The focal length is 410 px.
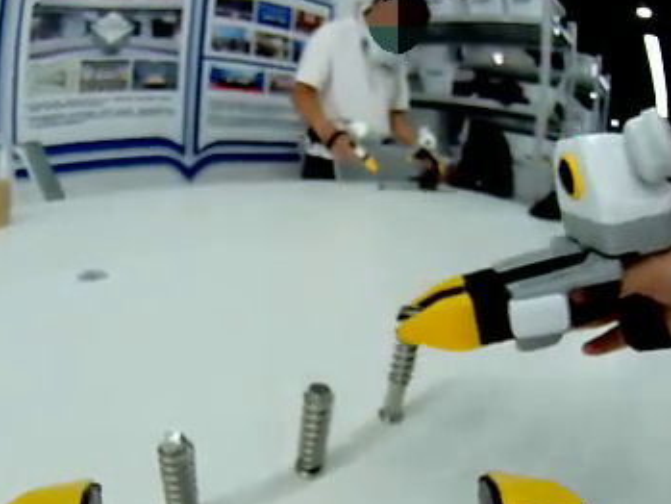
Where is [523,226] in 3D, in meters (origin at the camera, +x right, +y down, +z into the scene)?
(0.558, -0.086, 1.116)

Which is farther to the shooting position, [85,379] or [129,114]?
[129,114]

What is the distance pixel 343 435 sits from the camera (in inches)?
9.36

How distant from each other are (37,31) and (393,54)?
66.39 inches

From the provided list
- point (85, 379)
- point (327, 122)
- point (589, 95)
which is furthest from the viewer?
point (589, 95)

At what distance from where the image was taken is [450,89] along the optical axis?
2467 mm

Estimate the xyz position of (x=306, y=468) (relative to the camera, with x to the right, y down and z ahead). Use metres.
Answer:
(-0.013, 0.119, 0.202)

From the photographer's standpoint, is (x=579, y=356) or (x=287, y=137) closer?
(x=579, y=356)

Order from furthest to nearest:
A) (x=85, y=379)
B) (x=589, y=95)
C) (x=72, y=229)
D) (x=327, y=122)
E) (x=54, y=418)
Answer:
(x=589, y=95) → (x=327, y=122) → (x=72, y=229) → (x=85, y=379) → (x=54, y=418)

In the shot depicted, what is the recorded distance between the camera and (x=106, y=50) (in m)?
1.685

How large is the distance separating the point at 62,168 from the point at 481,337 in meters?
2.166

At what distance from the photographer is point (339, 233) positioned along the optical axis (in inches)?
28.64

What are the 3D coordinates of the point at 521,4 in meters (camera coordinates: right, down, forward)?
(1.165, -1.502, 1.953)

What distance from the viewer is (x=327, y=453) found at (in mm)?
221

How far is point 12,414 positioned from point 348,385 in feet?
0.804

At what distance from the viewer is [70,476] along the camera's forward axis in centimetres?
16.2

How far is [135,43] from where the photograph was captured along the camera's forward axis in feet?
5.836

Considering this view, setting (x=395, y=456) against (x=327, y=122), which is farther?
(x=327, y=122)

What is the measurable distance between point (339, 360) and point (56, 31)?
214.0 cm

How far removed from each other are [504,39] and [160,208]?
255.9 centimetres

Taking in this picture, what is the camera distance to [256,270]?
0.506m

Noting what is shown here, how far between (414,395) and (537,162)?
232.4cm

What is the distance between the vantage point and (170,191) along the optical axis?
100.4 centimetres
